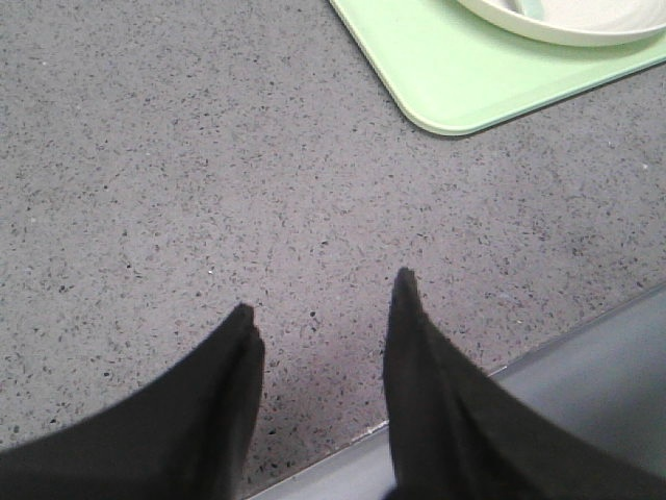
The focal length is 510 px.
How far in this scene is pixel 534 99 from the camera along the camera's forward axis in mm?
338

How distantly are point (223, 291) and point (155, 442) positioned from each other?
0.670 feet

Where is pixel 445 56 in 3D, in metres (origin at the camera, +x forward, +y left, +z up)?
(0.355, -0.078, 0.118)

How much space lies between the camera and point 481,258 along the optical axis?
28.6cm

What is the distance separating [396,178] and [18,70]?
250 millimetres

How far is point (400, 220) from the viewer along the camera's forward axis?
295mm

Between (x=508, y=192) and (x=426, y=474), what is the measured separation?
9.55 inches

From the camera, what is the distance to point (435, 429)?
0.088 m

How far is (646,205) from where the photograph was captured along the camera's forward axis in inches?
12.24

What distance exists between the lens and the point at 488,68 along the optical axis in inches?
13.86

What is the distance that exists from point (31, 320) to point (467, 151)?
0.852 feet

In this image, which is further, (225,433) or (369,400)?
(369,400)

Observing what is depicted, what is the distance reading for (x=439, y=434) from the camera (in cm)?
8.6

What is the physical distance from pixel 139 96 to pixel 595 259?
0.291 m

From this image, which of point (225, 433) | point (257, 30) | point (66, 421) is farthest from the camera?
point (257, 30)

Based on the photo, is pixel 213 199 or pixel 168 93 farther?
pixel 168 93

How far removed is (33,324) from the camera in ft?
0.829

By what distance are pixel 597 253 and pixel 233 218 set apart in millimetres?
208

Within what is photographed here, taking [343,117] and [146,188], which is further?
[343,117]

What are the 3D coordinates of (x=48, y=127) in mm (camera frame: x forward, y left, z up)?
(308, 171, 59)

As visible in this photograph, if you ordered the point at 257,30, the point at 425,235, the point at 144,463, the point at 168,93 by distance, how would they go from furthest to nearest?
the point at 257,30
the point at 168,93
the point at 425,235
the point at 144,463

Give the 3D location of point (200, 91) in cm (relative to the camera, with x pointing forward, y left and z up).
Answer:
(32.9, 8.6, 8.7)

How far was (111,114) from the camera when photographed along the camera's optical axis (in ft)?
1.036
